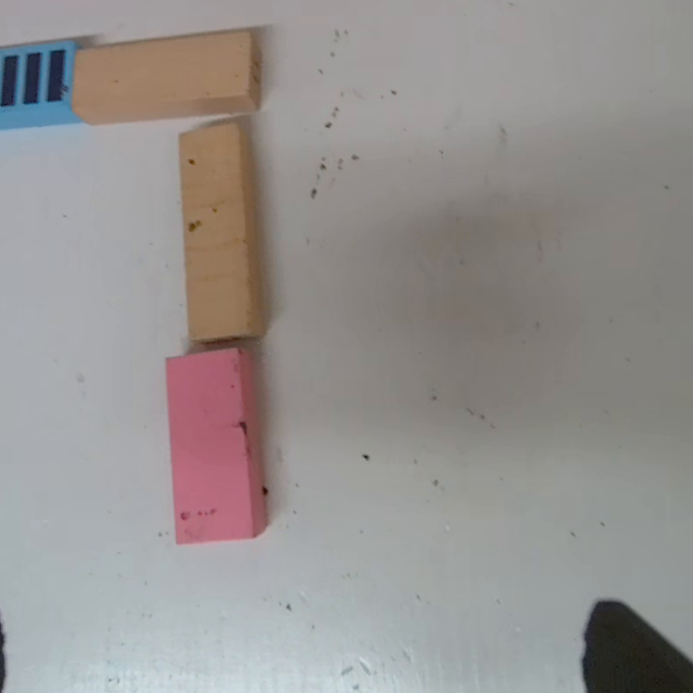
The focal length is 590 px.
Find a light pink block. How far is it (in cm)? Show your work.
Pixel: (218, 446)
Edge pixels: (170, 448), (260, 442)
Size in the image = sqrt((260 - 170)^2 + (448 - 442)^2) = 90 px
Physical size: about 3.2 cm
Distance = focal length * physical size / size in the image = 590 * 3.2 / 90 = 21.0 cm
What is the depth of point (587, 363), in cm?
20.2
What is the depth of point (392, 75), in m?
0.233
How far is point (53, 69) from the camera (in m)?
0.246
